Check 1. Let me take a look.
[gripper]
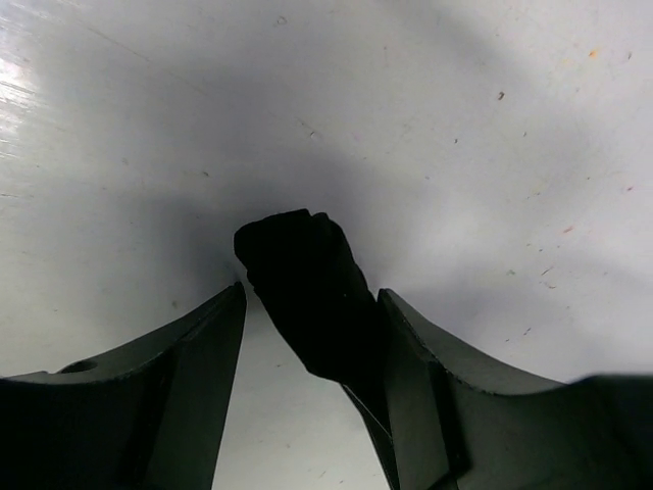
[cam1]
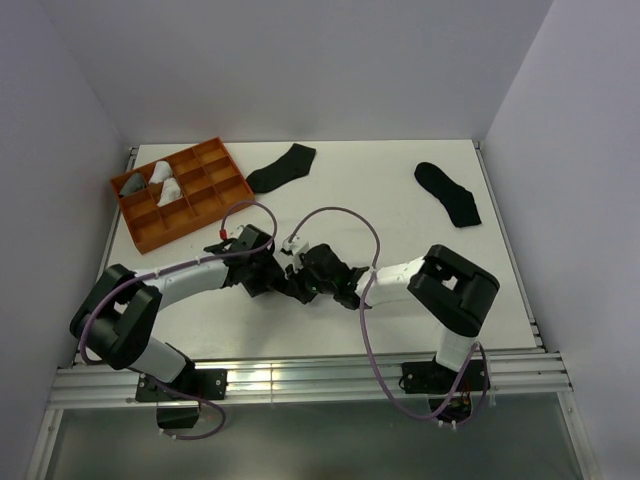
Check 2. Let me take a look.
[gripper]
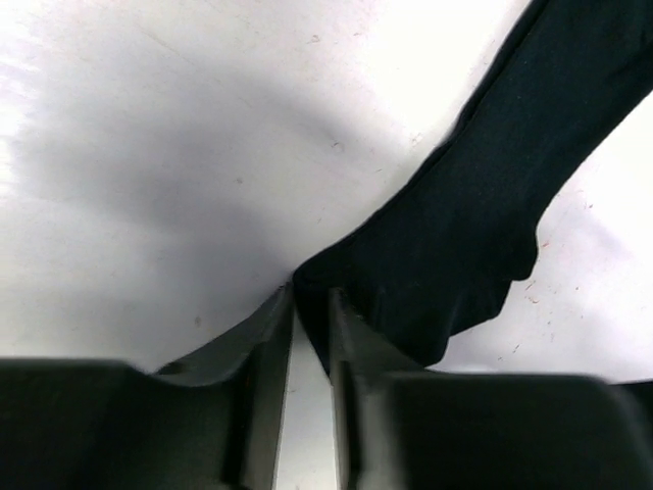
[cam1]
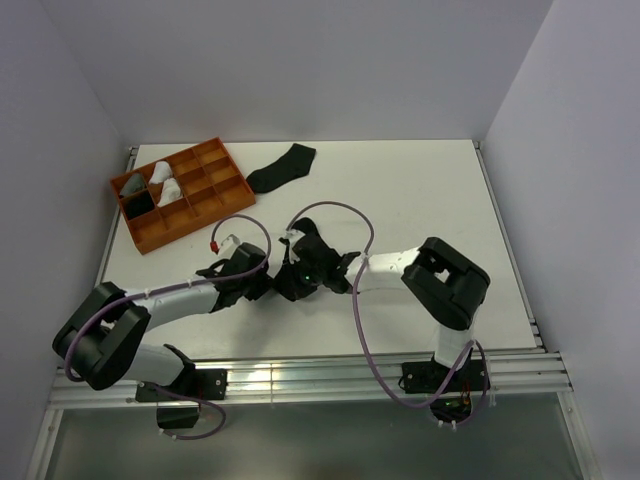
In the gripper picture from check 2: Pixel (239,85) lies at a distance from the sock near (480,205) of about 12.3 centimetres.
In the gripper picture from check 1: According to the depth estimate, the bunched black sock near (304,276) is 14.2 centimetres from the camera.
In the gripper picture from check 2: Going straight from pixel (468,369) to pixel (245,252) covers 17.9 centimetres.
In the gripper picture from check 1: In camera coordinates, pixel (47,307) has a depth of 12.7 centimetres.
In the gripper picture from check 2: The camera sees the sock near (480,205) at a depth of 18.6 centimetres.
